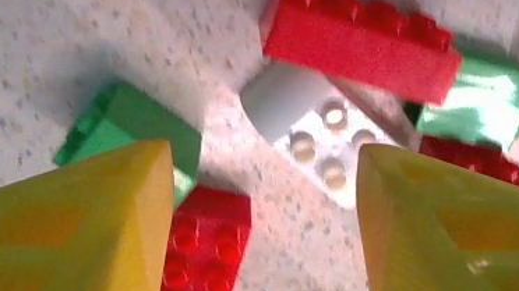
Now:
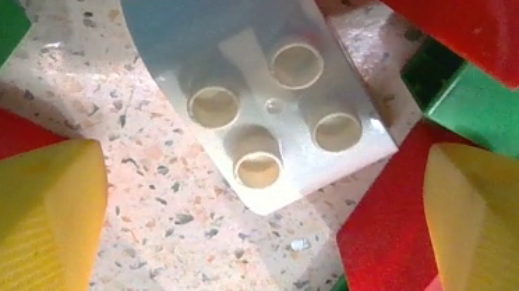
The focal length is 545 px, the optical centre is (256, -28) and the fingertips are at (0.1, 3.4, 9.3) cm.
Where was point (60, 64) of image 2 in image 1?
[220, 151]
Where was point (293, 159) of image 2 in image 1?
[352, 169]
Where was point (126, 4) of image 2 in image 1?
[246, 112]
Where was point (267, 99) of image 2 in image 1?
[329, 143]
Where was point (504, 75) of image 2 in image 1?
[433, 103]
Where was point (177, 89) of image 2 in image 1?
[284, 150]
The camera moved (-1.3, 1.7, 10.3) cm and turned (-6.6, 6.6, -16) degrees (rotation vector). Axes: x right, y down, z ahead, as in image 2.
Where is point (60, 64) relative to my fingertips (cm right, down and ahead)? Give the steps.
Same point in image 1: (220, 151)
Lens distortion: small
Corrected for the turn = (220, 151) rotated by (6.6, -6.6, 16) degrees = (120, 62)
Parallax in x = 120 - 60 = 60 px
Pixels from centre = 120 - 256 = -136 px
Depth = (focal length × move right - pixels from centre × move ahead) / parallax = (545 × (-1.3) - (-136) × 10.3) / 60 = (-708.5 - (-1400.8)) / 60 = 692.3 / 60 = 11.5 cm
Right of the camera = (x - centre x) × depth / focal length = (60 - 256) × 11.5 / 545 = -4.1 cm
Down from the camera = (y - centre y) × depth / focal length = (64 - (-28)) × 11.5 / 545 = 1.9 cm
Offset = (right, down, depth) - fingertips = (-4.1, 1.9, 11.5) - (0.1, 3.4, 9.3) = (-4.2, -1.5, 2.2) cm
Would closing now pinch that exact spot? no
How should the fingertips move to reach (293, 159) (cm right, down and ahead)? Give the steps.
Same point in image 1: (352, 169)
Lens distortion: small
Corrected for the turn = (352, 169) rotated by (6.6, -6.6, 16) degrees = (240, 109)
Parallax in x = 240 - 293 = -53 px
Pixels from centre = 240 - 256 = -16 px
Depth = (focal length × move right - pixels from centre × move ahead) / parallax = (545 × (-1.3) - (-16) × 10.3) / (-53) = (-708.5 - (-164.8)) / (-53) = -543.7 / (-53) = 10.3 cm
Right of the camera = (x - centre x) × depth / focal length = (293 - 256) × 10.3 / 545 = 0.7 cm
Down from the camera = (y - centre y) × depth / focal length = (159 - (-28)) × 10.3 / 545 = 3.5 cm
Offset = (right, down, depth) - fingertips = (0.7, 3.5, 10.3) - (0.1, 3.4, 9.3) = (0.6, 0.1, 1.0) cm
Would closing now pinch that exact spot? maybe
